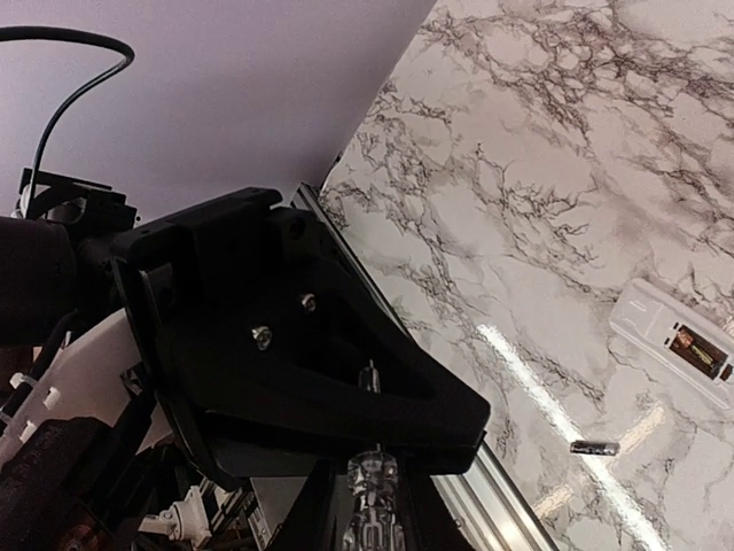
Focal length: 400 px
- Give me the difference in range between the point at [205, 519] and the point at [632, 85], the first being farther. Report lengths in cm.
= 52.1
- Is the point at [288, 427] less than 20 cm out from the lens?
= Yep.
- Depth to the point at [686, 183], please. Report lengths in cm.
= 24.6
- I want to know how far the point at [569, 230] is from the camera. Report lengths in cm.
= 33.2
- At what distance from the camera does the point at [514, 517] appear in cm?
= 31.2
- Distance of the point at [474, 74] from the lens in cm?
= 45.1
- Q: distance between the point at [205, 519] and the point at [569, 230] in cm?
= 99.7
